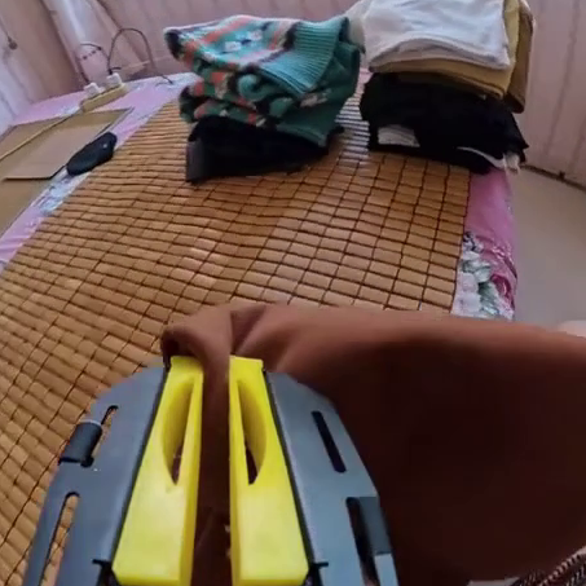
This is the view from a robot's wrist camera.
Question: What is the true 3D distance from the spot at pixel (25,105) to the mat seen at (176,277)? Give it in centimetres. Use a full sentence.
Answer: As the crow flies, the spot at pixel (25,105) to the mat seen at (176,277) is 165.1 cm.

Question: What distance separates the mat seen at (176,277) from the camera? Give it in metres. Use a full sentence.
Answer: Seen from the camera, the mat seen at (176,277) lies at a depth of 0.536 m.

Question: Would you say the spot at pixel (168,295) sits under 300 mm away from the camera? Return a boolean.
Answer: false

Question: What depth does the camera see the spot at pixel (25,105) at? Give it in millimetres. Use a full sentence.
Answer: In this image, the depth of the spot at pixel (25,105) is roughly 1358 mm.

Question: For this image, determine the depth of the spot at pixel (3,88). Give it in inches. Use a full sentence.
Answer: Seen from the camera, the spot at pixel (3,88) lies at a depth of 48.1 in.

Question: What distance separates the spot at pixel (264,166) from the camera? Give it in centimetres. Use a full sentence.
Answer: The range from the camera to the spot at pixel (264,166) is 66.2 cm.

